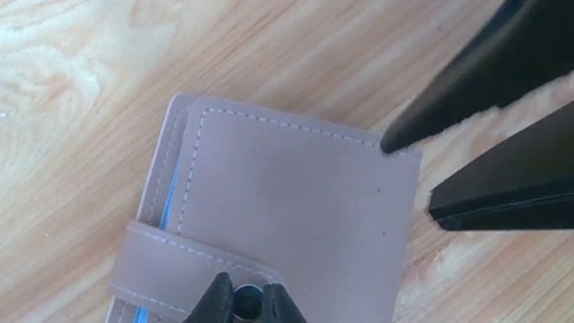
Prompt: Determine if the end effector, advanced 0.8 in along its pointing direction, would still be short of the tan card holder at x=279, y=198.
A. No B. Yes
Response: B.

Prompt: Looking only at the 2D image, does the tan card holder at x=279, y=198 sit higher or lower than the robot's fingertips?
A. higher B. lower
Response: A.

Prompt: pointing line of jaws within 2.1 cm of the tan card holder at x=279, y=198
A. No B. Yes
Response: B.

